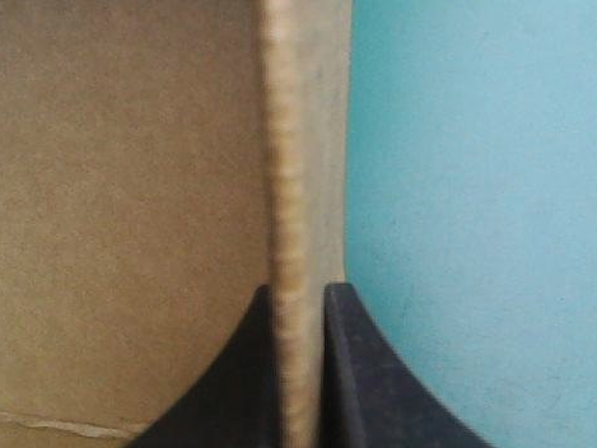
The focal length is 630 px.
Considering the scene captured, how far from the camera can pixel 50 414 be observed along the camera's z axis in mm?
210

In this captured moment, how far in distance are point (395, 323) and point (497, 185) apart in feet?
0.32

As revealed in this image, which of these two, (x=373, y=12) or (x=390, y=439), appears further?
(x=373, y=12)

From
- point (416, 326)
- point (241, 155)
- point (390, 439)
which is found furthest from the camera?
point (416, 326)

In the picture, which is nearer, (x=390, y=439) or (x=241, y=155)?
(x=390, y=439)

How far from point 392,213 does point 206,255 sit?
0.20 meters

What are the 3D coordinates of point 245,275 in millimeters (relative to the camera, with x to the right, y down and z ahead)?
(-16, 15, 185)

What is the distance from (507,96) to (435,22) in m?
0.07

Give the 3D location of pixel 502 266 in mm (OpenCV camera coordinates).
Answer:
(110, 23, 344)

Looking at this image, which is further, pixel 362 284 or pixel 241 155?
pixel 362 284

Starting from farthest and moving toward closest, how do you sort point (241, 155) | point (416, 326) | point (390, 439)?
point (416, 326), point (241, 155), point (390, 439)

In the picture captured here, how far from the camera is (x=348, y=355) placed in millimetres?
93

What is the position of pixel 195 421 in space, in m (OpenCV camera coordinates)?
(-0.012, 0.023, 0.076)

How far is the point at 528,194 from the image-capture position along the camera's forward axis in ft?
1.16

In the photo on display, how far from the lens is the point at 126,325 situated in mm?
195

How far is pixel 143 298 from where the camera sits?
19.1 centimetres

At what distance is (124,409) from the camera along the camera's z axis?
205 mm

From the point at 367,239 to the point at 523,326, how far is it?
93 mm

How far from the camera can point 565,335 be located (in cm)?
32.8

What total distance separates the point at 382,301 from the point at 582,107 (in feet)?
0.53

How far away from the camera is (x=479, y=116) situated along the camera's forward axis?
0.37 meters

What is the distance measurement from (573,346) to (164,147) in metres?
0.25

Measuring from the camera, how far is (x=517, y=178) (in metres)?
0.36
